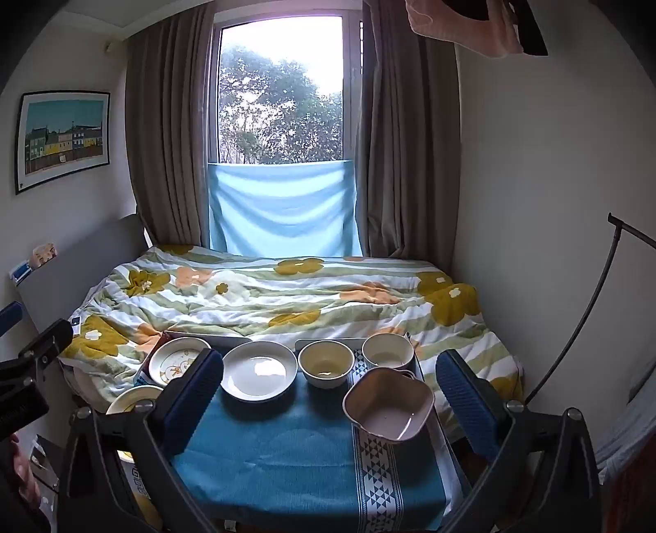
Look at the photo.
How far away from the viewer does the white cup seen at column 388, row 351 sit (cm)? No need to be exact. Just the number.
56
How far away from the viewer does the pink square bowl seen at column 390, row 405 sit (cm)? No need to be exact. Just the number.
45
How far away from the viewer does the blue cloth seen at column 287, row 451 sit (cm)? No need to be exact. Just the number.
36
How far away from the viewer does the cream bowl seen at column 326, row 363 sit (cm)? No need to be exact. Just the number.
54
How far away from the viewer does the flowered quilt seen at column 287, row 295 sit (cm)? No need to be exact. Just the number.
117
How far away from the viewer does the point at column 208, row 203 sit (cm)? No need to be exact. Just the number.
153
